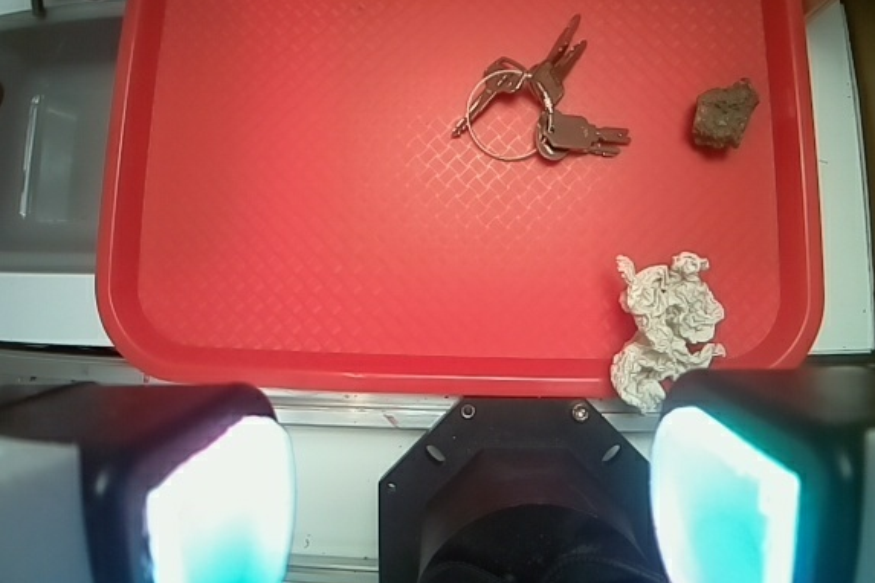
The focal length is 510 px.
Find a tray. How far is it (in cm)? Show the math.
Pixel: (293, 260)
Opposite edges: (110, 132), (812, 148)
Apparent size = sqrt((812 - 110)^2 + (148 - 132)^2) = 702 px
True size ≈ 41.0 cm
Depth = focal length * true size / apparent size = 510 * 41.0 / 702 = 29.8 cm
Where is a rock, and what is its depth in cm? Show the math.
Pixel: (724, 115)
Opposite edges: (705, 148), (737, 80)
Apparent size = sqrt((737 - 705)^2 + (148 - 80)^2) = 75 px
True size ≈ 4.0 cm
Depth = focal length * true size / apparent size = 510 * 4.0 / 75 = 27.2 cm
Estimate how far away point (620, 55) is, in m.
0.301
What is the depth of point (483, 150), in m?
0.294
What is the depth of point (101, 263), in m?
0.278
